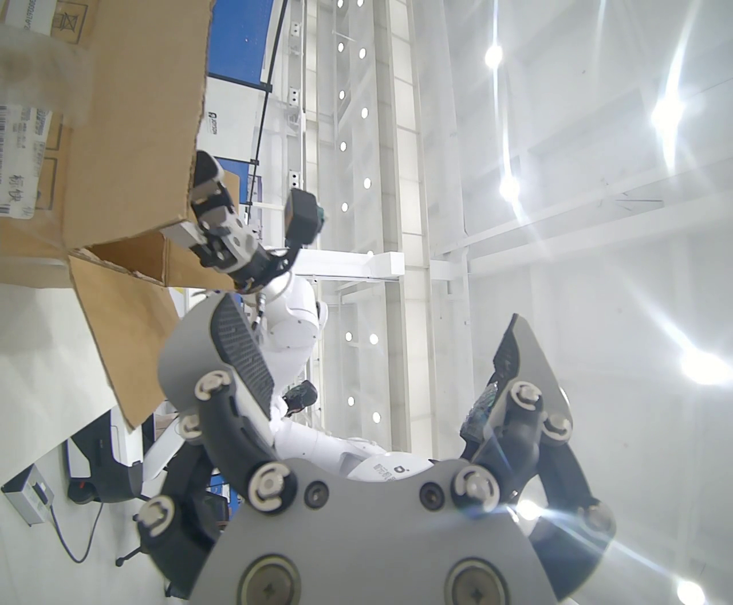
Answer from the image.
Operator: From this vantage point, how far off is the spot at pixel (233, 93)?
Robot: 2.58 m
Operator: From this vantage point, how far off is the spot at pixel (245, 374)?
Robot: 0.09 m
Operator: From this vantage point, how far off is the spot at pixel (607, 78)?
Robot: 2.52 m
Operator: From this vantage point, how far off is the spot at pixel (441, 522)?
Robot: 0.05 m
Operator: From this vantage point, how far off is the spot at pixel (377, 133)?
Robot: 5.11 m
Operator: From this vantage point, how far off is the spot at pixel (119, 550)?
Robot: 1.84 m
